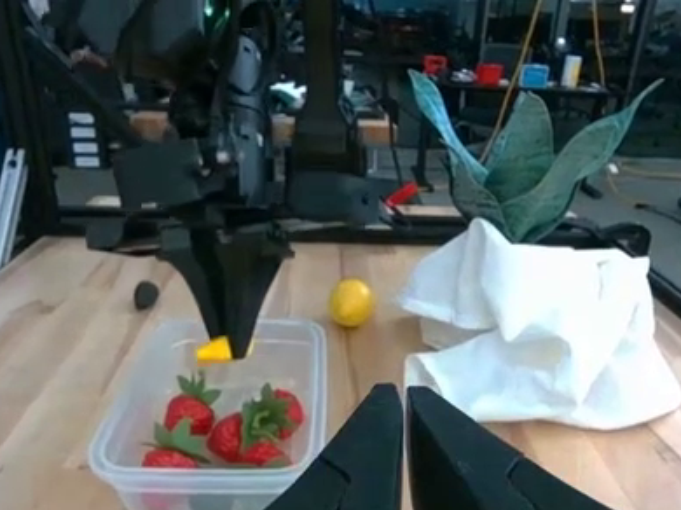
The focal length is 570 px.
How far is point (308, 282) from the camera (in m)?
0.617
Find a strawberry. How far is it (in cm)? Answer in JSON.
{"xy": [192, 404], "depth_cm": 35.5}
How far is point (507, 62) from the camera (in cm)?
428.6
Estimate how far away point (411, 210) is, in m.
0.798
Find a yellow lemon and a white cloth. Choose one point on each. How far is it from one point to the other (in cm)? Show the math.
Yellow lemon: at (351, 296), depth ~ 51.3 cm
White cloth: at (533, 311), depth ~ 41.4 cm
Difference in the image plane ~ 13.4 cm
Depth difference = 51.3 - 41.4 = 9.9 cm
Straight-line distance = sqrt(difference in the image plane**2 + depth difference**2) = sqrt(13.4**2 + 9.9**2) = 16.7 cm
